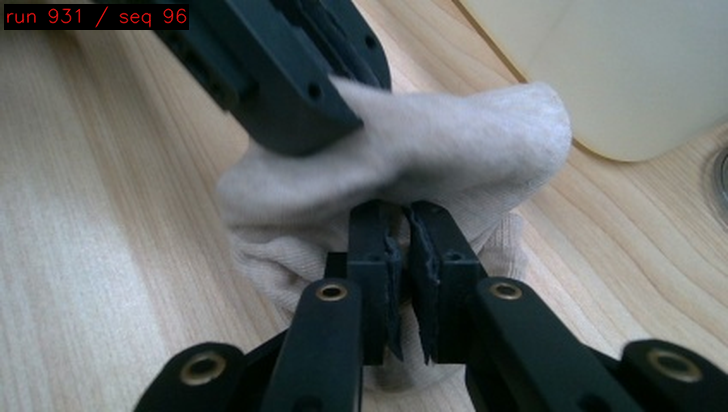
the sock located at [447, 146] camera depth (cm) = 7.3
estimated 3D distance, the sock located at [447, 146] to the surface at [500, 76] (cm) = 11.3
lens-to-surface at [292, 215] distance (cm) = 7.6
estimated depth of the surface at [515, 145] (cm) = 7.7
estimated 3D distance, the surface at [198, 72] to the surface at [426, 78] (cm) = 11.2
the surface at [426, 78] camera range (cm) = 15.9
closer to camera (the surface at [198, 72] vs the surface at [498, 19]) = surface at [198, 72]
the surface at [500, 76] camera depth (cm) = 16.6
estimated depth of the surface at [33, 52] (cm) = 13.9
